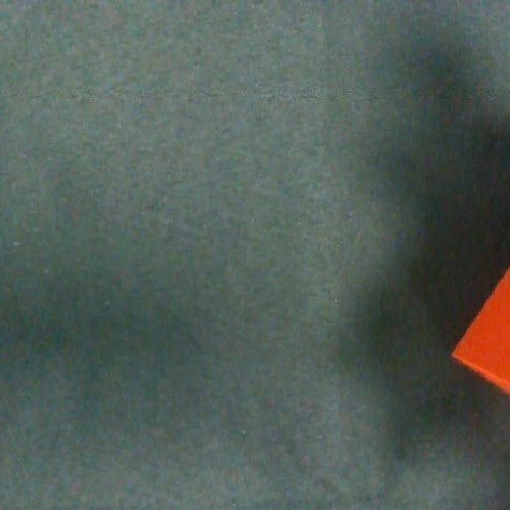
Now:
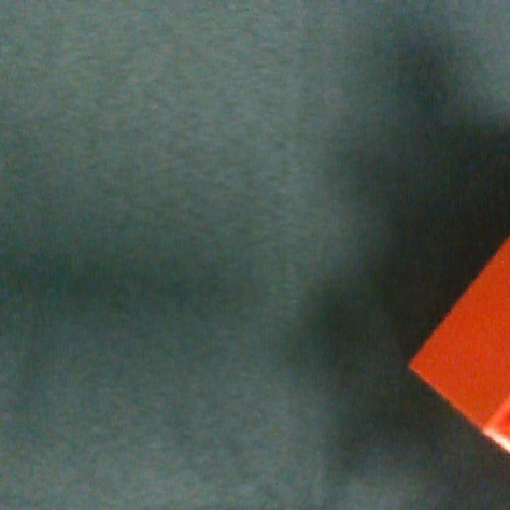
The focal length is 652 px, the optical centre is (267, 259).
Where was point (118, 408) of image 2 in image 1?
[176, 413]
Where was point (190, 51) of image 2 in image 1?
[222, 70]
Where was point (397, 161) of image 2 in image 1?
[424, 160]
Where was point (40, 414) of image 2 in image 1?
[101, 424]
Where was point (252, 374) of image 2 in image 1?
[301, 372]
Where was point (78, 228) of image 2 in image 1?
[126, 245]
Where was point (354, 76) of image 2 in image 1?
[378, 83]
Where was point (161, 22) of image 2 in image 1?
[192, 44]
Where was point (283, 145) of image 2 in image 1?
[315, 153]
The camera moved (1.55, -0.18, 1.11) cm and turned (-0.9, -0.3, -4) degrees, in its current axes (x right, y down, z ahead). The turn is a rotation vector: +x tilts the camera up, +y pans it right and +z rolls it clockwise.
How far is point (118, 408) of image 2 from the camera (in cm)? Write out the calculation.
Same point in image 1: (176, 413)
Lens distortion: small
Without the rotation = (176, 413) rotated by (0.9, 0.3, 4) degrees = (170, 396)
Shift in x = 170 − 118 = 52 px
Pixels from centre = 170 − 267 = -97 px
Depth = (focal length × move right − pixels from centre × move ahead) / shift = (652 × 1.55 − (-97) × 1.11) / 52 = (1010.6 − (-107.67)) / 52 = 1118.27 / 52 = 21.5 cm
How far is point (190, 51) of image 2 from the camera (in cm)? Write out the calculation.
Same point in image 1: (222, 70)
Lens distortion: small
Without the rotation = (222, 70) rotated by (0.9, 0.3, 4) degrees = (239, 56)
Shift in x = 239 − 190 = 49 px
Pixels from centre = 239 − 267 = -28 px
Depth = (focal length × move right − pixels from centre × move ahead) / shift = (652 × 1.55 − (-28) × 1.11) / 49 = (1010.6 − (-31.08)) / 49 = 1041.68 / 49 = 21.3 cm
